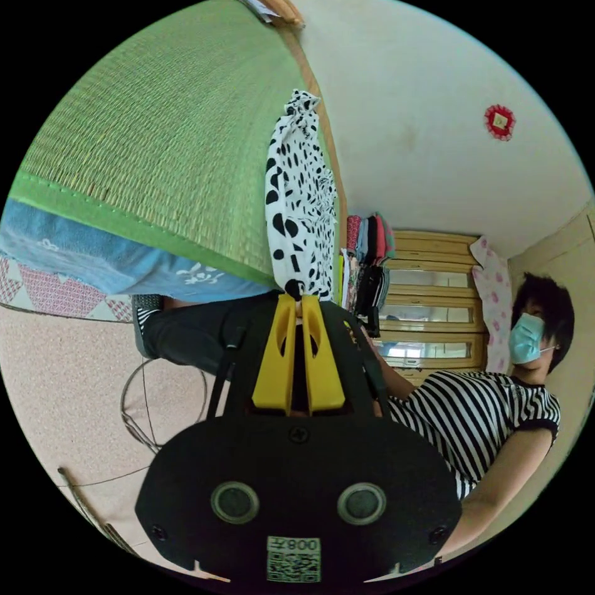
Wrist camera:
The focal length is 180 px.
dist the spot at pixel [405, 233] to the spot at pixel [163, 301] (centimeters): 203.9
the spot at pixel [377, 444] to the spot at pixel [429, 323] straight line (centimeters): 190.5
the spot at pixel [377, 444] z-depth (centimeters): 4.1
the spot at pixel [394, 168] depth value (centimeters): 90.1
